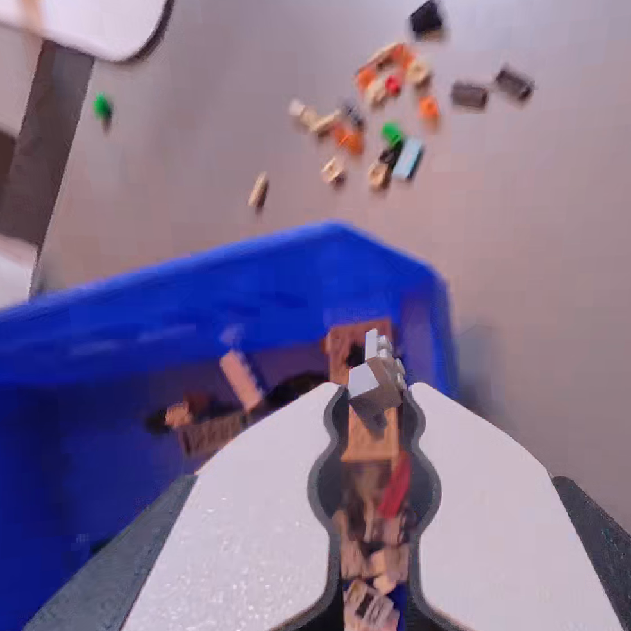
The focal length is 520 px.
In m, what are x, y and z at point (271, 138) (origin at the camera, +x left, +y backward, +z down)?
(0.019, -0.303, -0.086)

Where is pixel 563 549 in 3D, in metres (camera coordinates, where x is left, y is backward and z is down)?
(-0.039, -0.070, 0.036)

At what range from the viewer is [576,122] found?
0.229m

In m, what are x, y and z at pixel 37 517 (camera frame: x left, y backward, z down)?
(0.174, -0.332, 0.133)

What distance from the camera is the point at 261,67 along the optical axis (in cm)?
31.1

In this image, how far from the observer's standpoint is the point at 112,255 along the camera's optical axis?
349mm

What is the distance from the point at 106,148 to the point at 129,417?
6.41 inches

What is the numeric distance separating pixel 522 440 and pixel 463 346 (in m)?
0.051

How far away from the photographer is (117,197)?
13.83 inches

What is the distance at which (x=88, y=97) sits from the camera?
0.371 m

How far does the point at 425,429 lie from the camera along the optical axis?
0.340 ft

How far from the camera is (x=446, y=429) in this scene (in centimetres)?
10.3

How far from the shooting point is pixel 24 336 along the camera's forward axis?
0.248 meters

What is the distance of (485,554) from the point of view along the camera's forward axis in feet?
0.231
